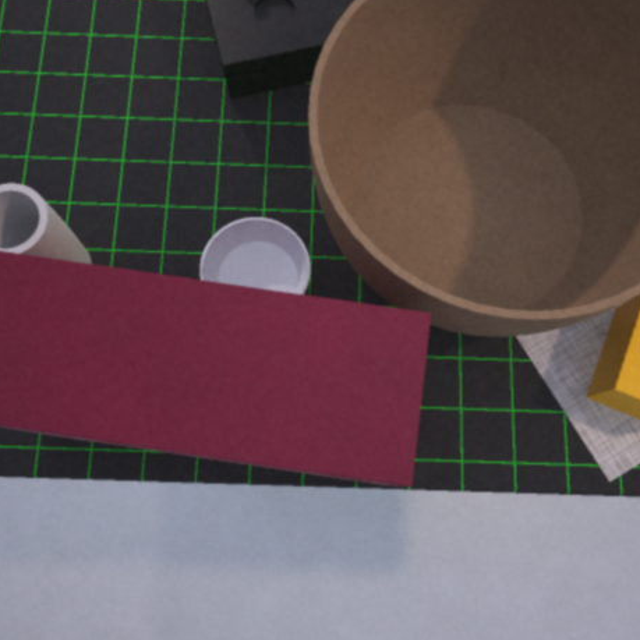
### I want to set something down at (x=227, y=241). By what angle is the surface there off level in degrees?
67°

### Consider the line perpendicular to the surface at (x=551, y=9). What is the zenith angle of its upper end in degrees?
82°

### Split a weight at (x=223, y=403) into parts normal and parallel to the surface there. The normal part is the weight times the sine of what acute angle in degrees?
90°

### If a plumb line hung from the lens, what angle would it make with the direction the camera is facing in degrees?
17°

